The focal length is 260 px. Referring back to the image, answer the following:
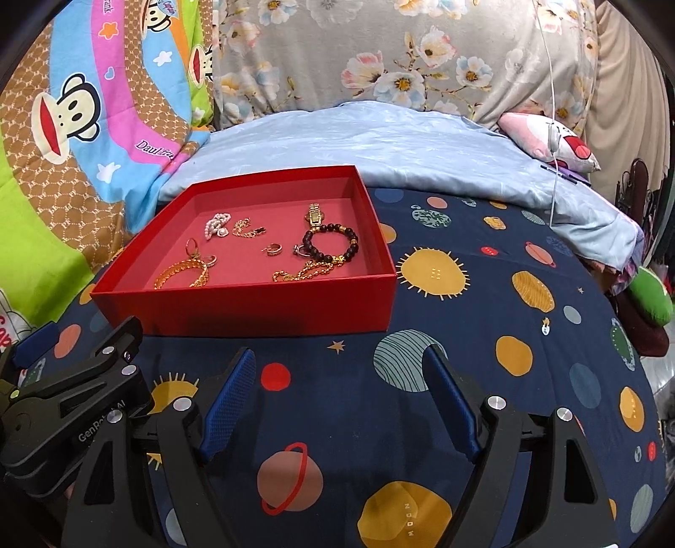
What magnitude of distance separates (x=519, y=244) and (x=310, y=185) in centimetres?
29.0

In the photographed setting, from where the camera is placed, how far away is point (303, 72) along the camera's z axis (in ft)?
2.696

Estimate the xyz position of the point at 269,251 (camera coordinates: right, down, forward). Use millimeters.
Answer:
(-69, -32, 253)

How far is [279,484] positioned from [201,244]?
0.876 feet

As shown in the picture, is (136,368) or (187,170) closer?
(136,368)

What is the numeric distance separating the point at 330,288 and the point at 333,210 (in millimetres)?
201

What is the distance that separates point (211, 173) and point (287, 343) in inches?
14.47

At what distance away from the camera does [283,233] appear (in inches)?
11.31

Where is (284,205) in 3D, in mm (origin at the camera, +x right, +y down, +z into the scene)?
(-75, -108, 343)

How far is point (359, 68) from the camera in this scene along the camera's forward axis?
2.625 ft

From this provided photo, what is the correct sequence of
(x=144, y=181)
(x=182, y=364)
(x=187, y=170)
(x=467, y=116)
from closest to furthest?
(x=182, y=364) < (x=144, y=181) < (x=187, y=170) < (x=467, y=116)

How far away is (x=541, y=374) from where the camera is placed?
0.459ft

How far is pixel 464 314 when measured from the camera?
188mm

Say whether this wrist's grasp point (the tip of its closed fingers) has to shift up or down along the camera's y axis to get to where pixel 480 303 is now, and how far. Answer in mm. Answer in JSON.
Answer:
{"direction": "up", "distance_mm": 20}

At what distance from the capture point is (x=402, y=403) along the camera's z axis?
0.139 meters

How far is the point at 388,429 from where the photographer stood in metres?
0.128

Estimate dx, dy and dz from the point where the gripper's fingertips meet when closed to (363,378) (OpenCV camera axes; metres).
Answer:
(0.014, 0.022, 0.024)

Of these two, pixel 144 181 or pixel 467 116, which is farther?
pixel 467 116

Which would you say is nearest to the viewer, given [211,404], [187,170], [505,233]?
[211,404]

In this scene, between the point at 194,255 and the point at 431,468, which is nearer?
the point at 431,468

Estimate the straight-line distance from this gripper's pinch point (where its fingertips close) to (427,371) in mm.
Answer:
44

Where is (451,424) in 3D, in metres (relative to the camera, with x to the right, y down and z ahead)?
(0.040, 0.051, 0.078)

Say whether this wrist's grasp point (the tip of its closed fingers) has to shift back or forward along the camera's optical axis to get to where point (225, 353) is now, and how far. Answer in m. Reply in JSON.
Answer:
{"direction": "forward", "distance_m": 0.038}

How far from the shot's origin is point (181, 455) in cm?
4.8

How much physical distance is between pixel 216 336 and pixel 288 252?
0.115 meters

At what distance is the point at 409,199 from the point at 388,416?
1.000 ft

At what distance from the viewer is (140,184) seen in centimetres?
34.2
